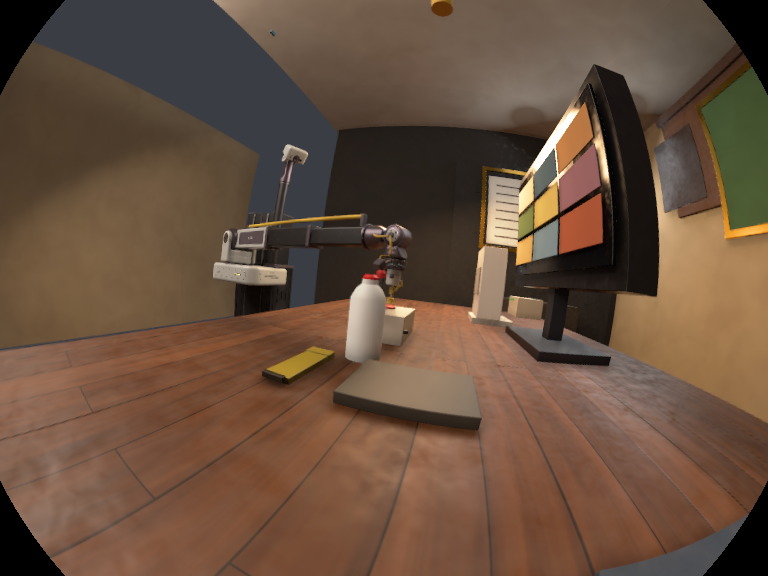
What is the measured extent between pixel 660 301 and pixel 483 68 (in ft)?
8.13

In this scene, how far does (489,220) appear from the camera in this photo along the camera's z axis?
7.787 ft

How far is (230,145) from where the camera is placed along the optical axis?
306.0cm

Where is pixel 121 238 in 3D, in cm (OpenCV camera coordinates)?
(-287.9, -54.3, 175.4)

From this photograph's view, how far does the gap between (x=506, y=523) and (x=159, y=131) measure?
12.699 ft

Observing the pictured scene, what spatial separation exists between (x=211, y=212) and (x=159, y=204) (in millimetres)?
902

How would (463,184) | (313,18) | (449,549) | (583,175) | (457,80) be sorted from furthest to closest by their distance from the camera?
(463,184)
(457,80)
(313,18)
(583,175)
(449,549)

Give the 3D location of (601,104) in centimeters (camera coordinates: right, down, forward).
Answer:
(51.4, -43.4, 34.4)

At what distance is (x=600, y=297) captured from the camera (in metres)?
2.09

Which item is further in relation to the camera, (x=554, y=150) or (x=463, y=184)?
(x=463, y=184)

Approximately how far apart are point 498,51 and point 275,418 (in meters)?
2.35

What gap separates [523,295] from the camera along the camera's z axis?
2.32 m

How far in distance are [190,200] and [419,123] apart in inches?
120.76

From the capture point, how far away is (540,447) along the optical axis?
0.761 ft

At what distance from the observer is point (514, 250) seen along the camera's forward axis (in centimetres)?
231.3

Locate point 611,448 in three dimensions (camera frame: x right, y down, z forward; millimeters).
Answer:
(293, 207, 194)

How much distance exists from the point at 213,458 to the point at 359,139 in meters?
3.23

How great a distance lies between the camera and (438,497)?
168mm

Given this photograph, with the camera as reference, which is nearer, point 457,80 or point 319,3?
point 319,3

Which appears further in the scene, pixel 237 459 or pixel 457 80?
pixel 457 80

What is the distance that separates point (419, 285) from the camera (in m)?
2.62

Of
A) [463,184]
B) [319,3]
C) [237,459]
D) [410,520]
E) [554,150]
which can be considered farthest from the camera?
[463,184]

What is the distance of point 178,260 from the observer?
262.7cm
